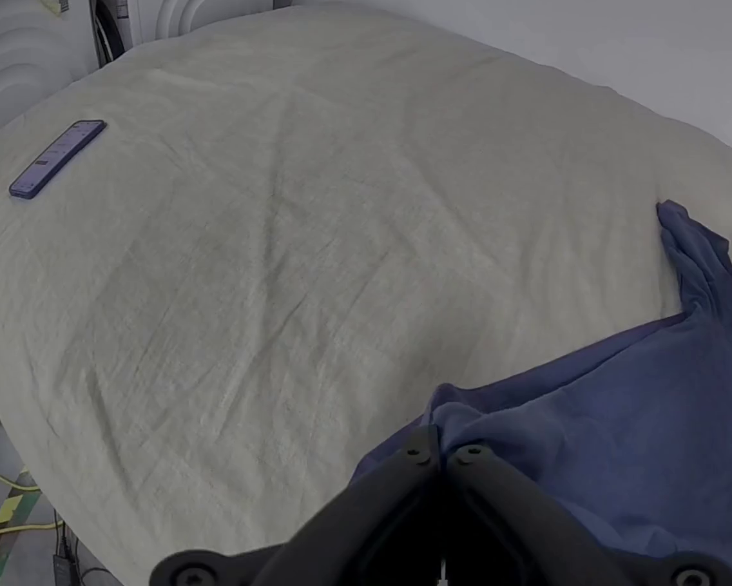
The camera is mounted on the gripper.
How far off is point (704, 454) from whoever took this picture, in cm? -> Approximately 17.8 cm.
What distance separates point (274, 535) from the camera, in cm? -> Approximately 17.6 cm.
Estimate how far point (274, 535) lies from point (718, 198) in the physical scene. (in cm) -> Approximately 75.4 cm.
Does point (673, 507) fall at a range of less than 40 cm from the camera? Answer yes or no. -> Yes.
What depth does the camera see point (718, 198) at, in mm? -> Approximately 407 mm.
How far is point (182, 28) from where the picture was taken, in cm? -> Approximately 78.1 cm.
